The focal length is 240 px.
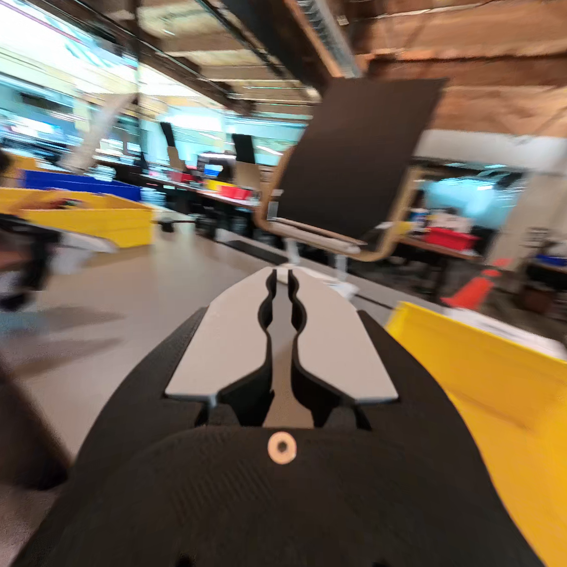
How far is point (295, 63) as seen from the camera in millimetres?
3611

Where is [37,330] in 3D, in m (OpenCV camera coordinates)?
(-0.320, 0.060, 0.308)

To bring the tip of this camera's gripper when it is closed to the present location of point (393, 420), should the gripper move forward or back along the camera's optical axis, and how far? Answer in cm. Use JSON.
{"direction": "back", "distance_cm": 8.6}

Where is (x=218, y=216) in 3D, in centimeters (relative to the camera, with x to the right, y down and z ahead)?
(-24.6, -25.3, 89.6)

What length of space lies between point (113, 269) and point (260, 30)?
363.6 centimetres

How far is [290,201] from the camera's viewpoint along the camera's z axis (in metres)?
0.579

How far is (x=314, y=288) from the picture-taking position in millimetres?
110

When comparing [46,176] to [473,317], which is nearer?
[473,317]

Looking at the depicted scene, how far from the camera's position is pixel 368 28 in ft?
11.545

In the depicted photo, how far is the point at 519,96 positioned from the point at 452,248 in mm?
5376

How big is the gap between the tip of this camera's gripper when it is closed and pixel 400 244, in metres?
1.920

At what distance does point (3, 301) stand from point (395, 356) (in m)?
0.455

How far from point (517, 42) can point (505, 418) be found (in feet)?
15.625

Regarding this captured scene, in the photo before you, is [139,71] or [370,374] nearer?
[370,374]

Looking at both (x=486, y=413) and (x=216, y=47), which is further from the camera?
(x=216, y=47)

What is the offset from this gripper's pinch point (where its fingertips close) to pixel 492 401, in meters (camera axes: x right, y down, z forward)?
(0.292, 0.171, 0.186)

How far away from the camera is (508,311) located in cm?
315.3

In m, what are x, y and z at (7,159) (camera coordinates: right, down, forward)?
(-0.342, -0.154, 0.295)

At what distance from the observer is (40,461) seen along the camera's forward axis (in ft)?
0.631

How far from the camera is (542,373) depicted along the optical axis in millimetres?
304

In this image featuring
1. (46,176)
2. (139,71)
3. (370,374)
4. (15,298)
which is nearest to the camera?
(370,374)

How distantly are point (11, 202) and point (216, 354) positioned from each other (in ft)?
2.588

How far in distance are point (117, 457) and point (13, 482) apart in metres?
0.241

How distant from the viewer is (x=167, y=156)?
270.1 centimetres

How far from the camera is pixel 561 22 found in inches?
105.50

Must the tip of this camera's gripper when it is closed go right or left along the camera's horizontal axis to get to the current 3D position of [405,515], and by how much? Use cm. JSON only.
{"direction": "right", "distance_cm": 2.2}

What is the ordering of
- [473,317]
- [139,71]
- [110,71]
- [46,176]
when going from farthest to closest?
[110,71]
[139,71]
[46,176]
[473,317]
